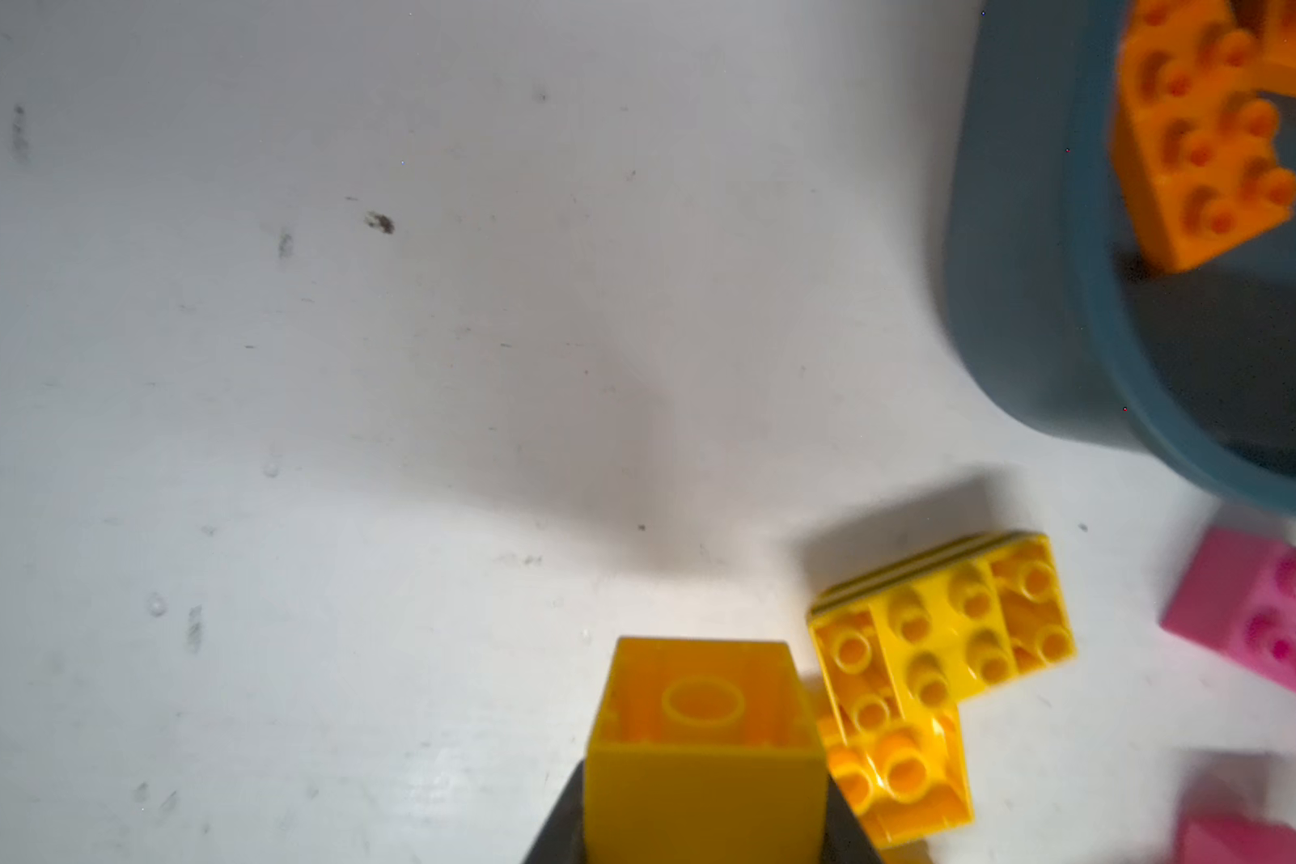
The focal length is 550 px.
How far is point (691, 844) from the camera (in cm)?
7.1
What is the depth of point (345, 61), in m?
0.132
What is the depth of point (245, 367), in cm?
13.7
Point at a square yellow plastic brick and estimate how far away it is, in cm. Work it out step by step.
Position in the image: (708, 780)
Opposite edges: (584, 804), (825, 805)
Span in the image = sqrt((825 - 584)^2 + (805 - 804)^2) = 241 px
Actual span: about 3.1 cm
Depth = focal length * actual span / span in the image = 550 * 3.1 / 241 = 7.1 cm
